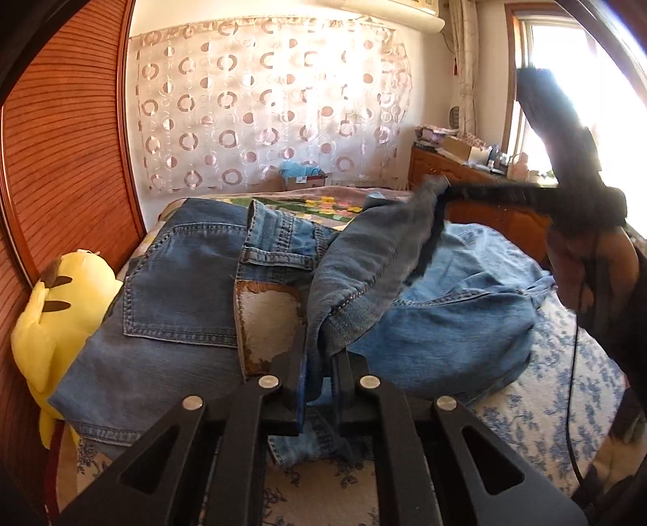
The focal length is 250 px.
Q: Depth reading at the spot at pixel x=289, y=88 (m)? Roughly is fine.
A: 1.5
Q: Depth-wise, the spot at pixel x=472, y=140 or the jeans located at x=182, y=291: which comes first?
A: jeans located at x=182, y=291
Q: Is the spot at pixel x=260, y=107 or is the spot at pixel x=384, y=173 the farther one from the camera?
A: spot at pixel x=384, y=173
